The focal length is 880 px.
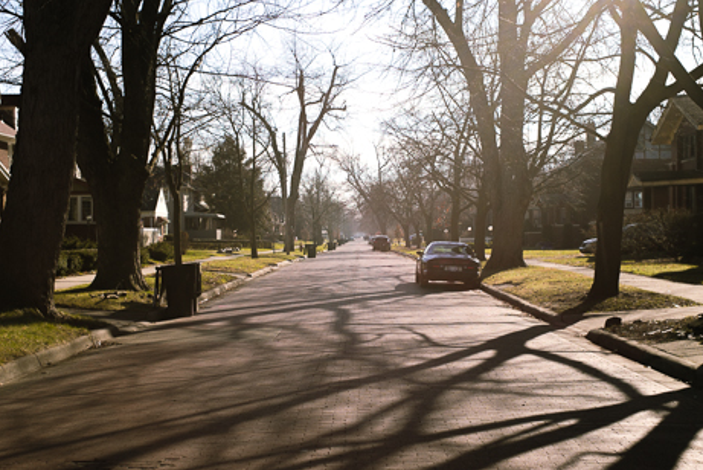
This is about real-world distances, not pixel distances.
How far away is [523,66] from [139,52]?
30.2 feet

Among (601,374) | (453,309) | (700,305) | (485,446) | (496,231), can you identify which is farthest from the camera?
(496,231)

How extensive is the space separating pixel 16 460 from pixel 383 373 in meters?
4.92

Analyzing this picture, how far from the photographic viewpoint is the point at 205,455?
22.1 feet

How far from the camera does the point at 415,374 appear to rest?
34.4 feet

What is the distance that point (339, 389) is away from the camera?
9.49m

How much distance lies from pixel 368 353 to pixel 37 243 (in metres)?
5.98

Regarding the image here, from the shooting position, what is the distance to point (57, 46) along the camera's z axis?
1463 cm

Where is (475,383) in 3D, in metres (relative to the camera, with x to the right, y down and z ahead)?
(1.38, 1.66, 9.76)

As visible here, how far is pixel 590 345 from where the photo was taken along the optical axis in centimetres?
1347

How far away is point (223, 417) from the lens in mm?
8082

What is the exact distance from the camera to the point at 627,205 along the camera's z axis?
67604mm

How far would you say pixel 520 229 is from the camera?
33.0 meters

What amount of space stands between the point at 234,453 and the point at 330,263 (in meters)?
46.2

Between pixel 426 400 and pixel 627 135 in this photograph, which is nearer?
pixel 426 400

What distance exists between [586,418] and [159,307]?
13070 mm

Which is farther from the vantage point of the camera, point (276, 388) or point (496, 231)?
point (496, 231)

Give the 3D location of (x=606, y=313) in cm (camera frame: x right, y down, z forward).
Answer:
(494, 152, 1693)

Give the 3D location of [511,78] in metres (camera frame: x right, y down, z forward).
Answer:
(3.37, -3.28, 18.49)

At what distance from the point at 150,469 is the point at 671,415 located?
15.7ft

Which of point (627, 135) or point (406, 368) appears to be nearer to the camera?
point (406, 368)

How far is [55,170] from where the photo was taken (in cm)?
1447

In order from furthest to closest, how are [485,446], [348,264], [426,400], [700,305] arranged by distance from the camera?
[348,264], [700,305], [426,400], [485,446]
